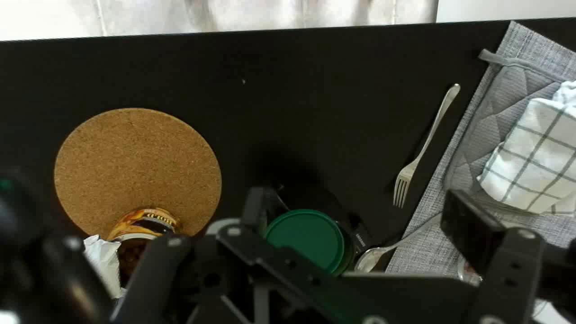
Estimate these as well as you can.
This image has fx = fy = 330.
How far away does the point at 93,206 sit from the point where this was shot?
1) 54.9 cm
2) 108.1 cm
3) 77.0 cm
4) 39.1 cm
4) 39.1 cm
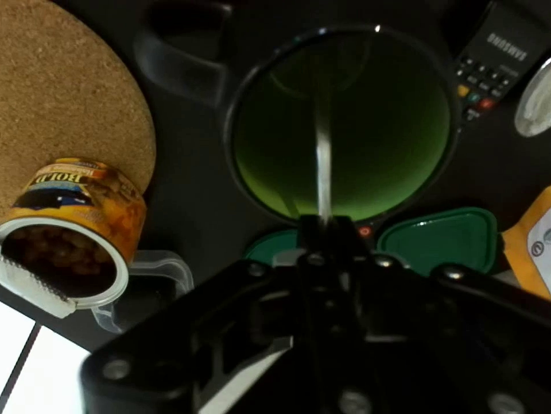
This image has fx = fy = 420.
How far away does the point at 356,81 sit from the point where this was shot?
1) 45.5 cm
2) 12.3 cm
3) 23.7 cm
3) 23.7 cm
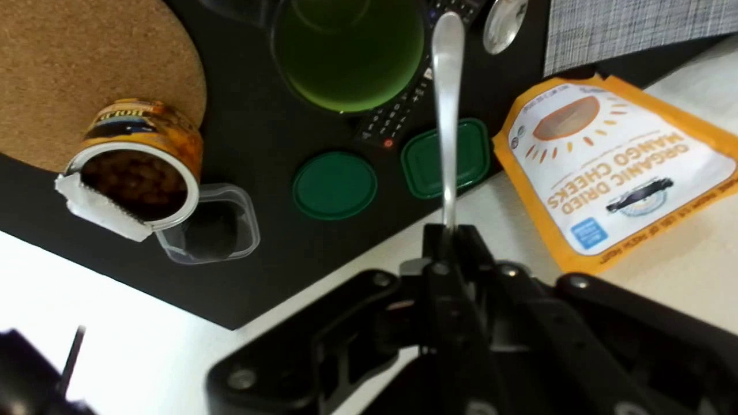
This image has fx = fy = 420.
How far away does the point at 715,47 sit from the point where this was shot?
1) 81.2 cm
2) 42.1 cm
2) 42.1 cm
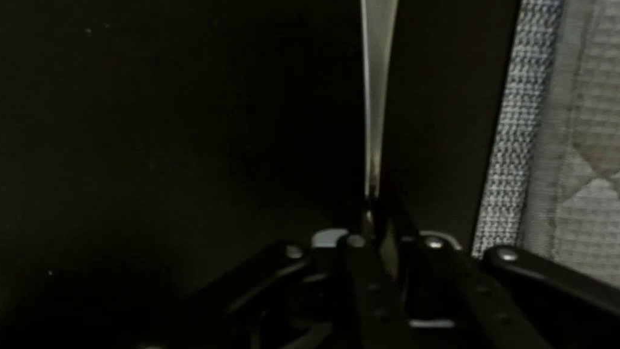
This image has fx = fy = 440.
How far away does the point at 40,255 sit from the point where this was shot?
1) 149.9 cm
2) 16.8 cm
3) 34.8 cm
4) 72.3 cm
2) 16.8 cm
